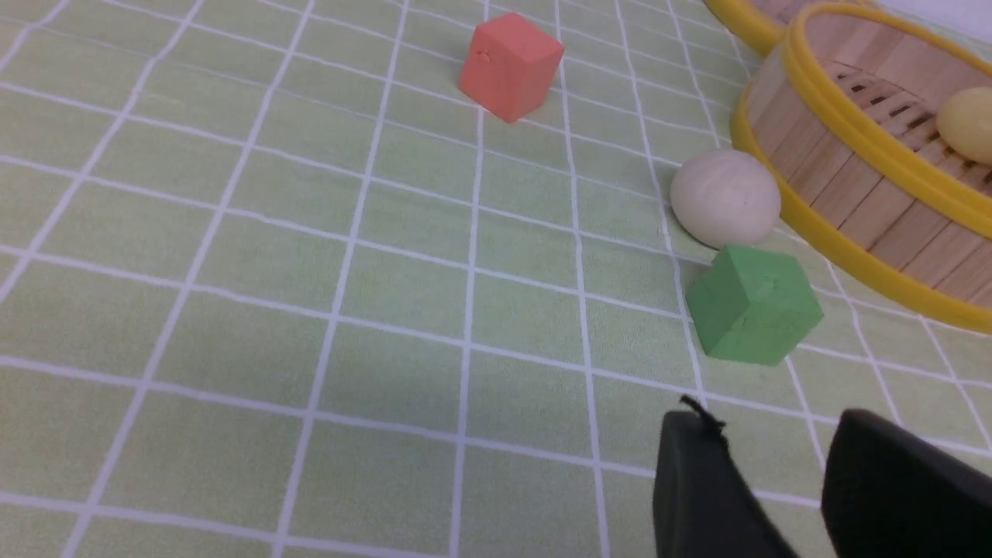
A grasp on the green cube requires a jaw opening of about 5.4 cm.
